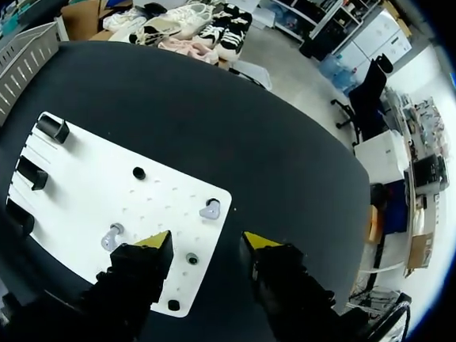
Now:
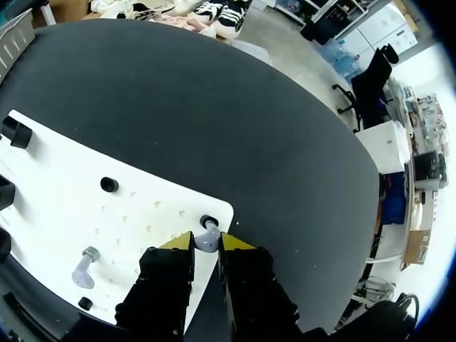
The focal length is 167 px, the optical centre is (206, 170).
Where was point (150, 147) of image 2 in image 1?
[170, 149]
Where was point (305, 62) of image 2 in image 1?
[304, 80]
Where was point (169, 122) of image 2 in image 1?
[184, 131]
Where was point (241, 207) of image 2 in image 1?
[238, 197]
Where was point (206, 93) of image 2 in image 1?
[211, 110]
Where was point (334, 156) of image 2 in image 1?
[320, 160]
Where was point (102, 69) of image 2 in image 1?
[129, 86]
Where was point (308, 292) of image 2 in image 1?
hidden
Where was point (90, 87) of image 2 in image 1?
[120, 100]
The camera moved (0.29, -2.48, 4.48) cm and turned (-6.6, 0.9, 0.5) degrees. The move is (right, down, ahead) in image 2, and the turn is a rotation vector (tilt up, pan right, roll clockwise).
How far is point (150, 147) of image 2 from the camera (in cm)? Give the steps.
Same point in image 1: (170, 149)
Lens distortion: small
Without the rotation = (170, 149) rotated by (6.6, -0.9, -0.5) degrees = (166, 129)
Parallax in y = 129 - 147 = -18 px
Pixels from centre = 129 - 170 = -41 px
Depth = (focal length * move down - pixels from centre * move ahead) / parallax = (167 * (-2.48) - (-41) * 4.48) / (-18) = (-414.16 - (-183.68)) / (-18) = -230.48 / (-18) = 12.8 cm
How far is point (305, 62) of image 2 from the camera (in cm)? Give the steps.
Same point in image 1: (304, 80)
Lens distortion: too large to triangulate
Depth by eye ≈ 139.6 cm
